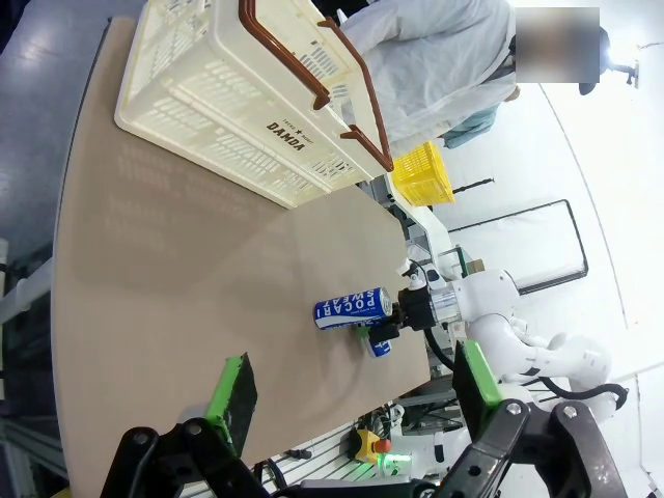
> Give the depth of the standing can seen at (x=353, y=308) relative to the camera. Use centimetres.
62.8
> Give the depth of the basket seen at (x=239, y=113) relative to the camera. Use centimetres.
40.0
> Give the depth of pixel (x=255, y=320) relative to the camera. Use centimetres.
52.0
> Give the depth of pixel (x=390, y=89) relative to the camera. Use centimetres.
101.3
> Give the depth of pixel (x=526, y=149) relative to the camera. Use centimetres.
344.1
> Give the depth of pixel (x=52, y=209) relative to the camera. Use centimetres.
109.2
